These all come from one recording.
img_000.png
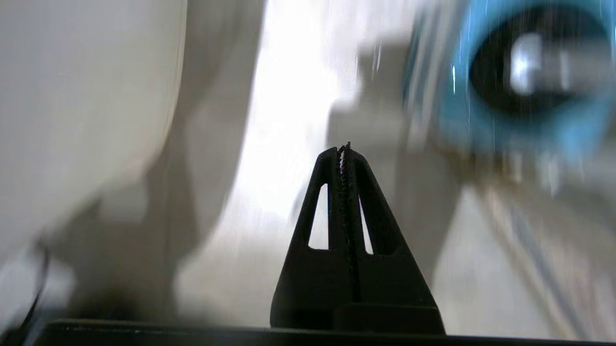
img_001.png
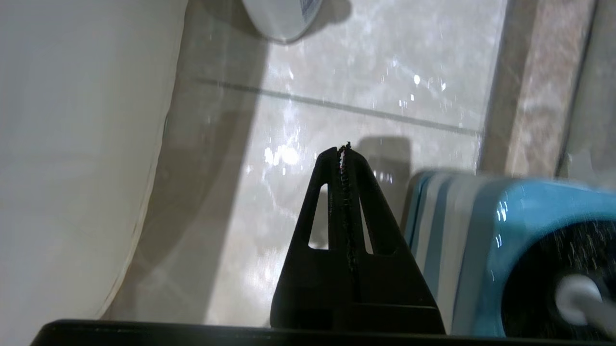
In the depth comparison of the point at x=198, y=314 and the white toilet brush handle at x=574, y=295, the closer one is the white toilet brush handle at x=574, y=295.
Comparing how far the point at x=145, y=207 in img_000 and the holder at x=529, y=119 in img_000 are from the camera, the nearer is the holder at x=529, y=119 in img_000.
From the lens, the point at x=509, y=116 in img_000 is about 18.3 cm away.
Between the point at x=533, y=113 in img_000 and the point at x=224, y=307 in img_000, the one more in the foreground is the point at x=533, y=113 in img_000.
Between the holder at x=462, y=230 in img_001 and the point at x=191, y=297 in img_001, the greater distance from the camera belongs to the point at x=191, y=297 in img_001.
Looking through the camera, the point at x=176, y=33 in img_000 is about 34.1 cm away.
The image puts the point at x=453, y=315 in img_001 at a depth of 14.4 cm.
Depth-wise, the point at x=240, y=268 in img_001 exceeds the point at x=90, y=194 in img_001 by 5.8 cm.
